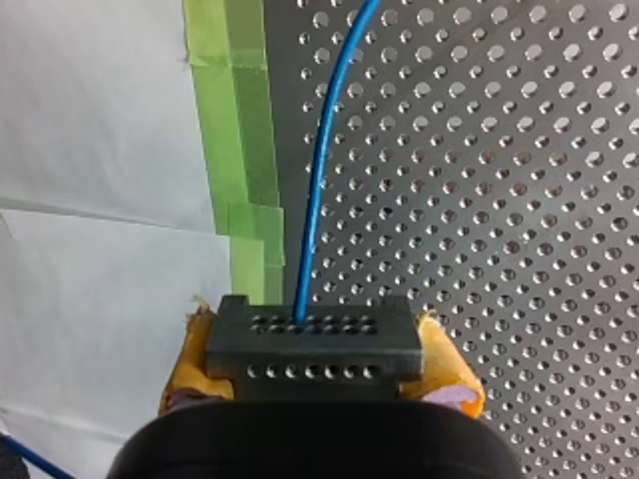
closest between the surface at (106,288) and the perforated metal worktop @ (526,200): The perforated metal worktop @ (526,200).
